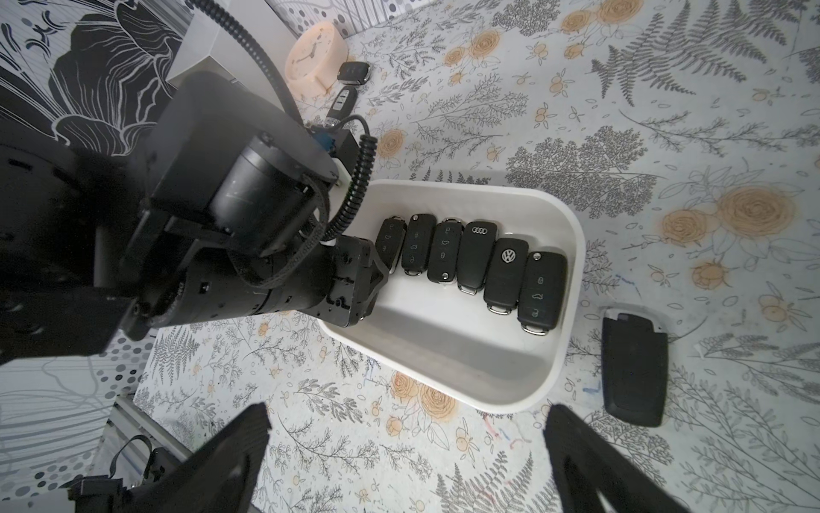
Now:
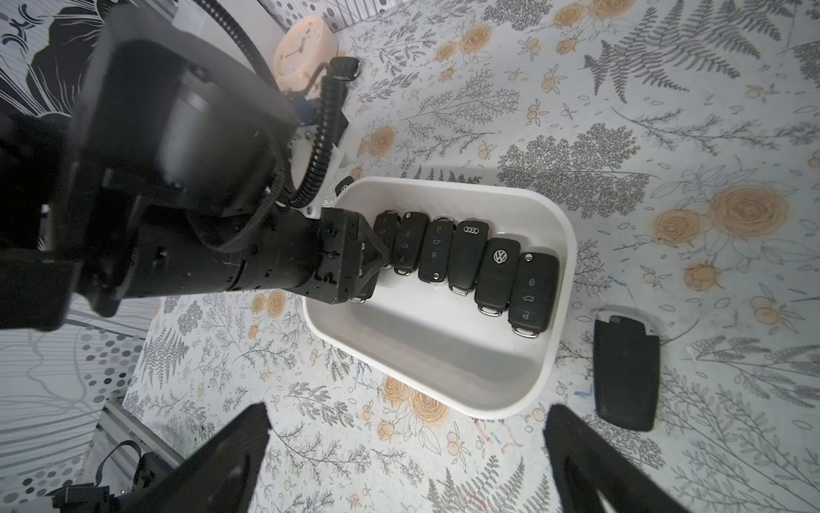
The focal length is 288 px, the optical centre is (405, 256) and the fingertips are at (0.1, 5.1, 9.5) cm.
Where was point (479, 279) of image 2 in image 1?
[488, 279]
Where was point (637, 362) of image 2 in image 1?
[645, 358]
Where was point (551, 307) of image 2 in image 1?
[560, 305]
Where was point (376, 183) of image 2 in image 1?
[385, 185]
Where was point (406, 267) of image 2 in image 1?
[417, 268]
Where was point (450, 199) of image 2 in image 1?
[458, 200]
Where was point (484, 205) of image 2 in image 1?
[492, 206]
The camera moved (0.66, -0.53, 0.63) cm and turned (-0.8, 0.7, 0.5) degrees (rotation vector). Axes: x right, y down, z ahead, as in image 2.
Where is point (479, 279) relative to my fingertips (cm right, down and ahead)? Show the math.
Same point in image 1: (488, 279)
Lens distortion: small
Corrected for the turn = (488, 279) rotated by (0.8, -0.7, -0.5) degrees = (484, 274)
Shift in x = 484 - 479 = 5 px, too small to triangulate
Depth by eye ≈ 27.0 cm
Right of the camera ≈ 7.0 cm
Down from the camera ≈ 2.0 cm
From the fingertips = (right, down, depth) - fingertips = (7.0, 2.0, 27.0) - (0.1, 5.1, 9.5) = (6.9, -3.1, 17.5) cm
Would closing now pinch that exact spot? no
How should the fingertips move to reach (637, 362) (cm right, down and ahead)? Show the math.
Same point in image 1: (645, 358)
Lens distortion: small, but non-square pixels can throw off triangulation
Depth by eye ≈ 20.6 cm
Right of the camera ≈ 16.7 cm
Down from the camera ≈ 7.0 cm
From the fingertips = (right, down, depth) - fingertips = (16.7, 7.0, 20.6) - (0.1, 5.1, 9.5) = (16.6, 1.9, 11.1) cm
Would closing now pinch that exact spot? no
